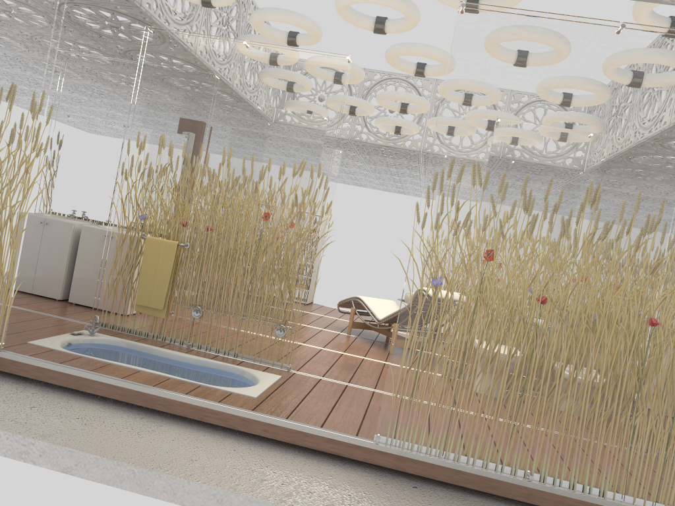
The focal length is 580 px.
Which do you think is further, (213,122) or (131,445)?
(213,122)

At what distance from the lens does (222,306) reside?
191 inches

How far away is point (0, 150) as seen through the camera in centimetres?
378

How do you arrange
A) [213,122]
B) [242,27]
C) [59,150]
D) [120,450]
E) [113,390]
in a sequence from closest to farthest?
1. [120,450]
2. [113,390]
3. [213,122]
4. [59,150]
5. [242,27]

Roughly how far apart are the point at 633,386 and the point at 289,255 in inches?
104

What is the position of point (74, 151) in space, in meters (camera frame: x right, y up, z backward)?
(-2.88, 1.11, -6.40)

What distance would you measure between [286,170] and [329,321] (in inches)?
145

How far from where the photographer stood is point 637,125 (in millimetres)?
3201

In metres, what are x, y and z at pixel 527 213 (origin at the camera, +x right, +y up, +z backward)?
(1.07, 0.22, -3.29)

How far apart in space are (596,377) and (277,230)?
2619mm

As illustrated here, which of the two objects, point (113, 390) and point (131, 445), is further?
point (113, 390)

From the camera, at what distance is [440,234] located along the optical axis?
3.36 metres

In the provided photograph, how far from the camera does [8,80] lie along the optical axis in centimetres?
378

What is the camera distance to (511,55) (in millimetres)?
3304

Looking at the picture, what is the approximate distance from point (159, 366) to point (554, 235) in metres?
2.90

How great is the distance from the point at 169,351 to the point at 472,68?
10.1ft

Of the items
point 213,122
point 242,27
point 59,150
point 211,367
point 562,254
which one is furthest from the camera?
point 242,27

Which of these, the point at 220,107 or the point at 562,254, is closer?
the point at 562,254

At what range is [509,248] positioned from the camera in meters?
3.30

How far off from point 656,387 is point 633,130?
1.40 m

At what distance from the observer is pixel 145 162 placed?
4963mm

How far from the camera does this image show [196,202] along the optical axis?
489cm

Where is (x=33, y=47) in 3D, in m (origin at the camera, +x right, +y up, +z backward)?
(-1.95, 1.32, -3.75)
